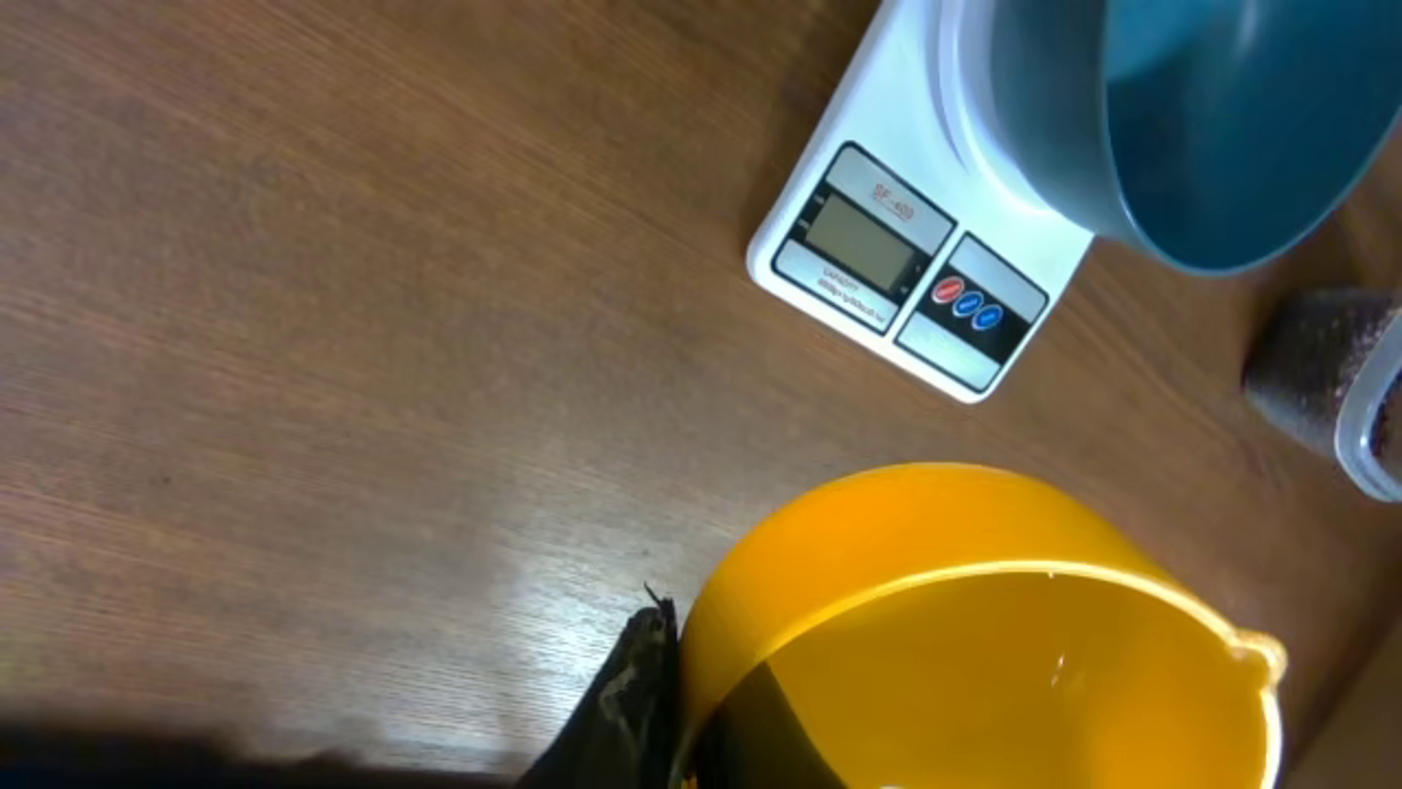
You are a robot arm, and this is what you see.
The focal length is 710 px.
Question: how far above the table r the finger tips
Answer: 18.3 cm

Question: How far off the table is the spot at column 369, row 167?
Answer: 0.0 cm

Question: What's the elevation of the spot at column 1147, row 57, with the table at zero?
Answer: 3.7 cm

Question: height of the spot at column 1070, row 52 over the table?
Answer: 9.1 cm

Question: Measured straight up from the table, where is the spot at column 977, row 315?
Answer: 1.9 cm

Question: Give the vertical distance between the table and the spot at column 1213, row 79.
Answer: 5.0 cm

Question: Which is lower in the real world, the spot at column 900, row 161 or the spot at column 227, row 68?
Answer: the spot at column 227, row 68

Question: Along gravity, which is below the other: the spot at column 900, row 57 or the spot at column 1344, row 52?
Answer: the spot at column 900, row 57

